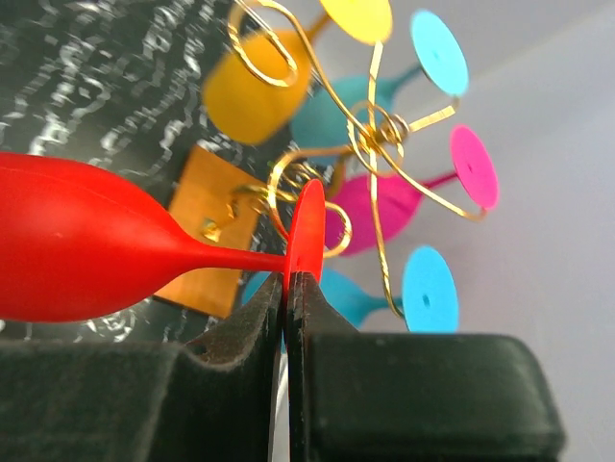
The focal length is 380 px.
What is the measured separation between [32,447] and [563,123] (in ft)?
1.834

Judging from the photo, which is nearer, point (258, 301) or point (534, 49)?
point (258, 301)

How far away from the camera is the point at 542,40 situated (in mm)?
582

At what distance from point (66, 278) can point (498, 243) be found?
42.2cm

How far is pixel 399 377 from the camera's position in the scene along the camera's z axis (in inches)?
1.25

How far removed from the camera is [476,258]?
0.442 m

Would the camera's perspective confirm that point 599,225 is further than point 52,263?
Yes

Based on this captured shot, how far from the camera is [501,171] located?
486 mm

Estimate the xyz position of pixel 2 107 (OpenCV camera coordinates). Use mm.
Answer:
(-328, -136, 401)

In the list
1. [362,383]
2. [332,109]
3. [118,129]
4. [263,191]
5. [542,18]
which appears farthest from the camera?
[542,18]

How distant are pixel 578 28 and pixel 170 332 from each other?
27.72 inches

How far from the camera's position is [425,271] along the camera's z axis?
10.26 inches

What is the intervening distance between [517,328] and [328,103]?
0.915ft

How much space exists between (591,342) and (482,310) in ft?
0.341

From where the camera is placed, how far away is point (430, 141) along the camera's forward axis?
0.660 m

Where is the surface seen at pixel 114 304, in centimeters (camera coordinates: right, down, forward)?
(-8.3, 3.0, 16.2)

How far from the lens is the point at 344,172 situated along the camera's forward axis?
31.8 cm

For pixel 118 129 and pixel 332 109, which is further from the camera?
pixel 118 129

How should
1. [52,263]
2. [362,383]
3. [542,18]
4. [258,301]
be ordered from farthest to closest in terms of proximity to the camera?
1. [542,18]
2. [52,263]
3. [258,301]
4. [362,383]

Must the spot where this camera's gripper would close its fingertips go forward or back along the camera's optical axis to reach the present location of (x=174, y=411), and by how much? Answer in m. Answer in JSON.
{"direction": "back", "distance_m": 0.115}

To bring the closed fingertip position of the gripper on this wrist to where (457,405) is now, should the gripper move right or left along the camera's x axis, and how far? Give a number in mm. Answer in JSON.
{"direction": "right", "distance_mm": 20}

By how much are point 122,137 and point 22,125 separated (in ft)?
0.334

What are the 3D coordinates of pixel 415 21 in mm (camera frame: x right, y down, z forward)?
(85, -169, 297)

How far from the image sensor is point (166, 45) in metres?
0.541

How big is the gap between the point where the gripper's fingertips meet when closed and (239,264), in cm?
2.6

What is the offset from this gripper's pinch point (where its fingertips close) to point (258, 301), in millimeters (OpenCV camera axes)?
(-6, 2, -44)

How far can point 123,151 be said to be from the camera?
472 millimetres
